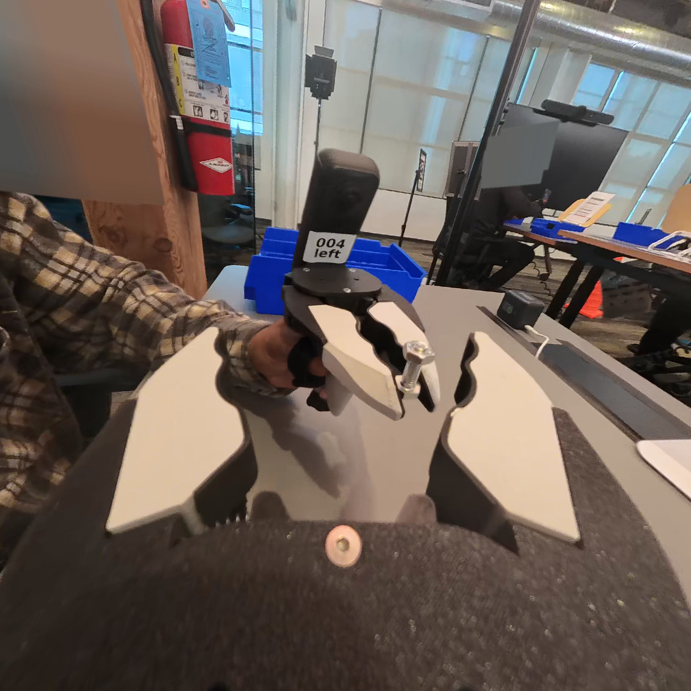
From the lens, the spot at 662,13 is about 3.46 m away.
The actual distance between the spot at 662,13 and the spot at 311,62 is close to 4.38 m.
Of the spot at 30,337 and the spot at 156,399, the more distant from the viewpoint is the spot at 30,337.
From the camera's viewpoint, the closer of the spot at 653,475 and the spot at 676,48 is the spot at 653,475.
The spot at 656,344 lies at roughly 1.95 m from the camera.
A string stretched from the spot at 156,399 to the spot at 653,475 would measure 0.46 m.
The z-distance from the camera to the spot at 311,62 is 2.70 m.
